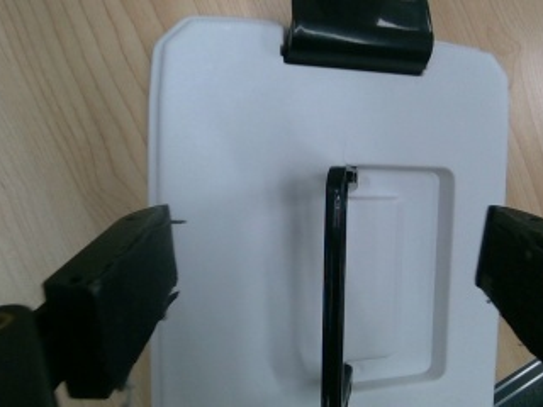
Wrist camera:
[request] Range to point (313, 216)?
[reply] In camera coordinates, point (313, 216) has a depth of 6.6 inches.
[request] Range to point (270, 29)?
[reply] In camera coordinates, point (270, 29) has a depth of 6.3 inches.
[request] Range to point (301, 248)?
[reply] In camera coordinates, point (301, 248) has a depth of 6.6 inches.
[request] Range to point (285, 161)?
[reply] In camera coordinates, point (285, 161) has a depth of 6.4 inches.
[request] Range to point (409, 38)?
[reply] In camera coordinates, point (409, 38) has a depth of 6.3 inches.
